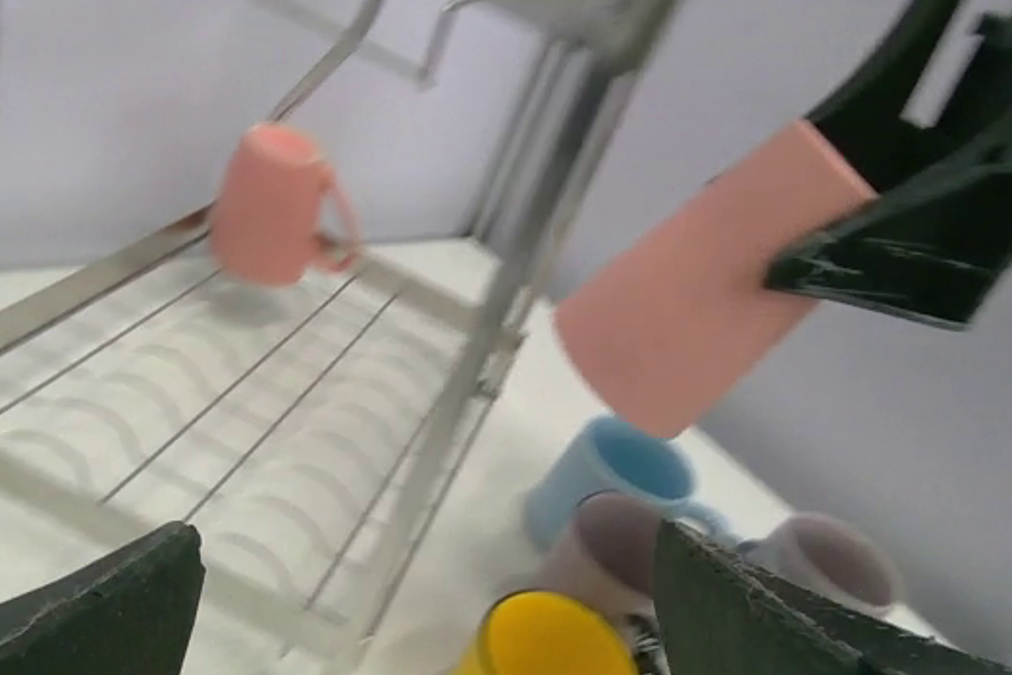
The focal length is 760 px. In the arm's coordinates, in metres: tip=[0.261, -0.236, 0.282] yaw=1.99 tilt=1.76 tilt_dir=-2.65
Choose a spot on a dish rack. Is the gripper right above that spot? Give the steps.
Dish rack: pixel (151, 390)
Going straight down, the gripper lands: below the picture
Gap right in the picture ≈ -0.124 m
Gap up in the picture ≈ 0.344 m
Picture right, in the arm's axes = (cos(yaw), sin(yaw)) = (cos(1.99), sin(1.99)) = (-0.407, 0.913)
Picture up, in the arm's axes = (-sin(yaw), cos(yaw)) = (-0.913, -0.407)
Move = gap right × picture right + gap up × picture up = -0.124 × (-0.407, 0.913) + 0.344 × (-0.913, -0.407) = (-0.264, -0.253) m
Target = tip + move = (0.261, -0.236) + (-0.264, -0.253) = (-0.003, -0.489) m
Length of the move = √((-0.264)² + (-0.253)²) = 0.366 m
Lined up (within 0.02 m)? 0.366 ≥ 0.02, so no
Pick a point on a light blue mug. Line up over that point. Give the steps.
Light blue mug: pixel (606, 448)
Going straight down, the gripper lands: below the picture
Gap right in the picture ≈ 0.208 m
Gap up in the picture ≈ 0.345 m
Picture right, in the arm's axes = (cos(yaw), sin(yaw)) = (cos(1.99), sin(1.99)) = (-0.407, 0.913)
Picture up, in the arm's axes = (-sin(yaw), cos(yaw)) = (-0.913, -0.407)
Move = gap right × picture right + gap up × picture up = 0.208 × (-0.407, 0.913) + 0.345 × (-0.913, -0.407) = (-0.400, 0.049) m
Target = tip + move = (0.261, -0.236) + (-0.400, 0.049) = (-0.139, -0.187) m
Length of the move = √((-0.400)² + 0.049²) = 0.403 m
Lined up before moving (within 0.02 m)? 0.403 ≥ 0.02, so no
